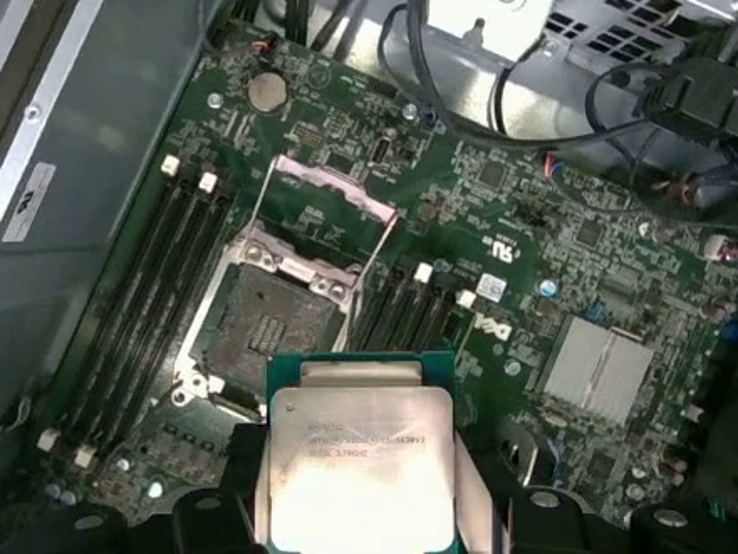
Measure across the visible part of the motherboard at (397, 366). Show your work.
True span ≈ 30.7 cm
Endpoints: (116, 249), (680, 484)
Apparent span = √((680 − 116)² + (484 − 249)²) = 611 px
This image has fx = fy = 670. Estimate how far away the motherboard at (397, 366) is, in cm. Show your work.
Depth = focal length × true span ÷ apparent span = 670 × 30.7 ÷ 611 = 33.7 cm
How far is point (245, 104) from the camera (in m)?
0.346
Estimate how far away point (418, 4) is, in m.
0.276
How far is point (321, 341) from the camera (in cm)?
33.7
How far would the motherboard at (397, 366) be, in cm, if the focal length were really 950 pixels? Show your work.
Depth = focal length × true span ÷ apparent span = 950 × 30.7 ÷ 611 = 47.7 cm
